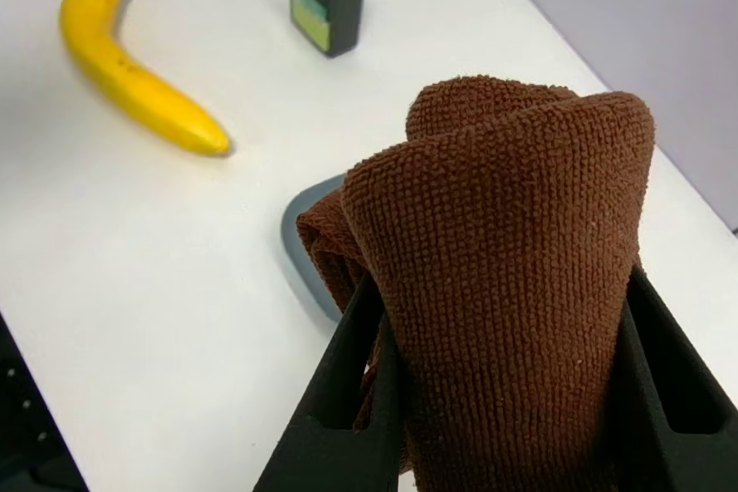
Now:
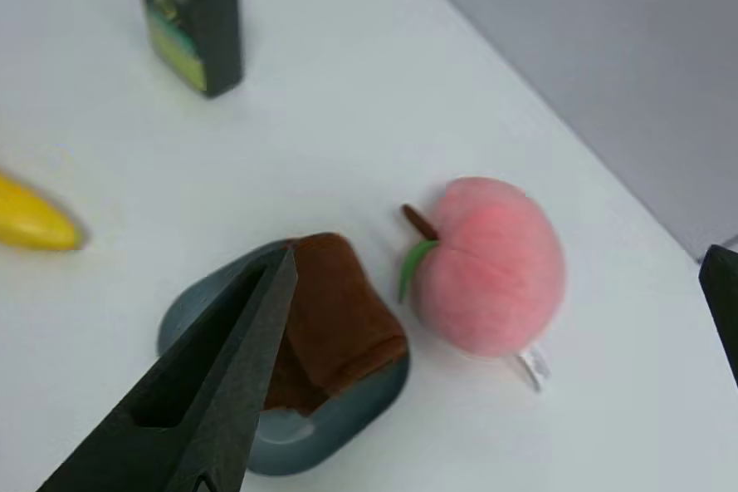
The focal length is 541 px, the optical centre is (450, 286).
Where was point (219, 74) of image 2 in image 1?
[340, 38]
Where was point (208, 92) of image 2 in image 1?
[329, 53]
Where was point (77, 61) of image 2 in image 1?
[234, 23]
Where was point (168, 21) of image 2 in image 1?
out of view
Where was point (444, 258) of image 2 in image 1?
hidden
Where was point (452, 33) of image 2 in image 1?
[529, 25]
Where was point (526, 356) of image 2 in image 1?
hidden
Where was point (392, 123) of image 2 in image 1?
hidden
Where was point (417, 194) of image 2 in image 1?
hidden
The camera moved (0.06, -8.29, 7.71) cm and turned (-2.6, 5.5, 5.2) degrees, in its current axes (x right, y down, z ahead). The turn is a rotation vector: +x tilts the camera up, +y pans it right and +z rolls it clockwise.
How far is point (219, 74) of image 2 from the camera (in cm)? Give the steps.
Same point in image 1: (340, 38)
Lens distortion: small
With the camera's turn undone = (340, 38) rotated by (2.6, -5.5, -5.2) degrees = (257, 14)
Parallax in y = 14 - 74 = -60 px
Pixels from centre = 14 - 286 = -272 px
Depth = (focal length * move down - pixels from centre * move ahead) / parallax = (541 * (-8.29) - (-272) * 7.71) / (-60) = (-4484.89 - (-2097.12)) / (-60) = -2387.77 / (-60) = 39.8 cm
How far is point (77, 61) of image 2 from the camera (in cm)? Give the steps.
Same point in image 1: (234, 23)
Lens distortion: small
With the camera's turn undone = (234, 23) rotated by (2.6, -5.5, -5.2) degrees = (139, 3)
Parallax in x = 139 - 77 = 62 px
Pixels from centre = 139 - 450 = -311 px
Depth = (focal length * move right - pixels from centre * move ahead) / parallax = (541 * 0.06 - (-311) * 7.71) / 62 = (32.46 - (-2397.81)) / 62 = 2430.27 / 62 = 39.2 cm
